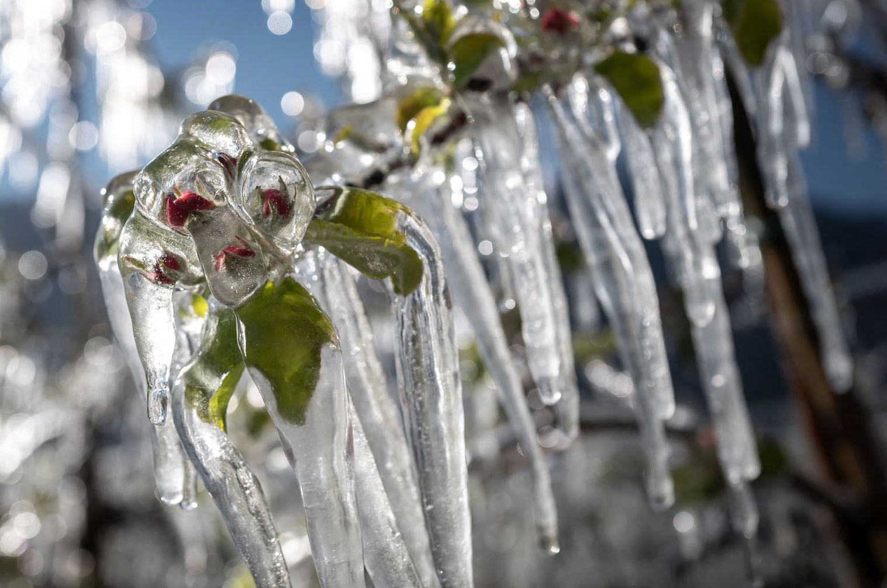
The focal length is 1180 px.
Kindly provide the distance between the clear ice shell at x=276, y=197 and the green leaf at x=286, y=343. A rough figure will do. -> 26 millimeters
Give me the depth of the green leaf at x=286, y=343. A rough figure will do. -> 205 millimeters
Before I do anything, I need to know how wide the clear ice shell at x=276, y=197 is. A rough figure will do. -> 18 millimeters
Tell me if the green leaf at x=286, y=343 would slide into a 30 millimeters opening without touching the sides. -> Yes
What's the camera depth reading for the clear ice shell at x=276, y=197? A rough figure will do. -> 209 millimeters
